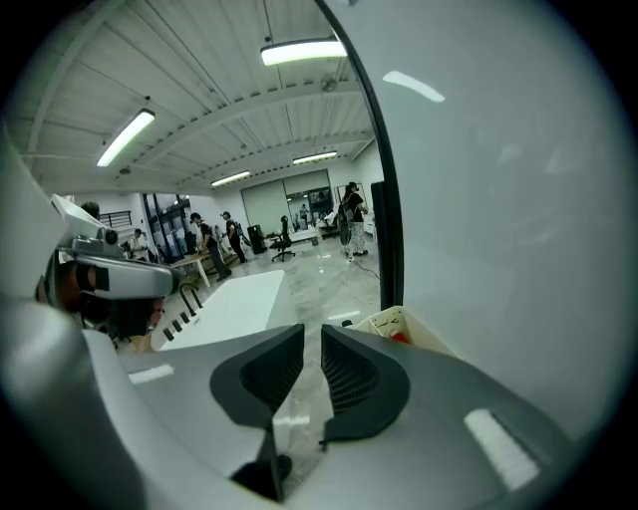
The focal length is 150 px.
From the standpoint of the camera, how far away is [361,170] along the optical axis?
162.39 inches

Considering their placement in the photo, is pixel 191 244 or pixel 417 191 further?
pixel 191 244

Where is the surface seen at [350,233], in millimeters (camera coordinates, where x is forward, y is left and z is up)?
(2770, -601, 362)

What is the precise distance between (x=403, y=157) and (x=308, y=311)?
181.5cm

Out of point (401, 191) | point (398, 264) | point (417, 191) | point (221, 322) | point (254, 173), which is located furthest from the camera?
point (254, 173)

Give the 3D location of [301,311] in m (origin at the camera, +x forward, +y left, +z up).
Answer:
(1.761, 0.204, -0.713)

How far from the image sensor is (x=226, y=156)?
272.2 centimetres

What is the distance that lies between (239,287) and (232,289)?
3.27 inches

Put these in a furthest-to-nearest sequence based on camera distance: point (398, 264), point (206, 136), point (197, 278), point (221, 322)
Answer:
1. point (197, 278)
2. point (206, 136)
3. point (221, 322)
4. point (398, 264)

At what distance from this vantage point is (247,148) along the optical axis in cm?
269.4

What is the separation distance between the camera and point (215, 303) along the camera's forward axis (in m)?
1.220

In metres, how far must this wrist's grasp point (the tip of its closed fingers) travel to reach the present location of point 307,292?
2.098

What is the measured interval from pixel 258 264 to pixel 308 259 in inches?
53.52

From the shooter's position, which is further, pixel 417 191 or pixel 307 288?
pixel 307 288

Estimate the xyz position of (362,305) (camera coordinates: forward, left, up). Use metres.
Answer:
(1.621, -0.499, -0.595)

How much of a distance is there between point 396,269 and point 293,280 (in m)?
2.476

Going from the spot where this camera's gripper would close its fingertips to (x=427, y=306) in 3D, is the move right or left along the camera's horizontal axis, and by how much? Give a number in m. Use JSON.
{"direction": "right", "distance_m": 0.126}

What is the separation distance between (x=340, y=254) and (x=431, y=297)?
10.182 feet

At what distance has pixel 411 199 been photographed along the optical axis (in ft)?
0.438

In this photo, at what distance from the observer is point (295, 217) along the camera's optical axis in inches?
174.91

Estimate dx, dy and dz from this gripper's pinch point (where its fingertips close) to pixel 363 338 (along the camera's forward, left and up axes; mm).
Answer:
(-24, -34, 1)

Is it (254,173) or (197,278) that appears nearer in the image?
(197,278)

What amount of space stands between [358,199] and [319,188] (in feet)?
6.746

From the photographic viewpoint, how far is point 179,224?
397.2cm

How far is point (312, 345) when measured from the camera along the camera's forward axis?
4.161ft

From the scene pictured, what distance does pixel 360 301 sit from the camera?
169.3 centimetres

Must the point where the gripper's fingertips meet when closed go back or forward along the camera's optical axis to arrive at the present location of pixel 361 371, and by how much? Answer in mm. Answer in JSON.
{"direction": "back", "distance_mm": 45}
